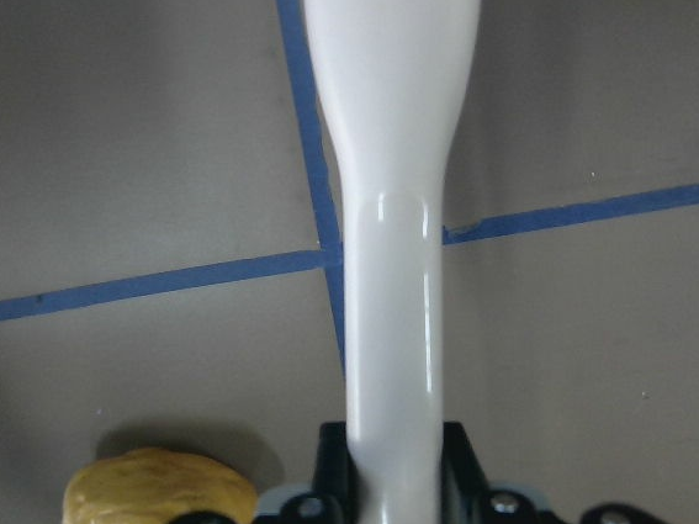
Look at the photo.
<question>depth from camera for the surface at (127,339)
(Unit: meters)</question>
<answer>0.278m</answer>
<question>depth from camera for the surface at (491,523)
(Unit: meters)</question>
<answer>0.108m</answer>
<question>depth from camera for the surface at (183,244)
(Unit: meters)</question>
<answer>0.262m</answer>
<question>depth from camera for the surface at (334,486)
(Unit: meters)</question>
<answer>0.125m</answer>
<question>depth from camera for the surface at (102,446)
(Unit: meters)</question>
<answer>0.299m</answer>
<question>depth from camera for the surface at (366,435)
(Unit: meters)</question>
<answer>0.131m</answer>
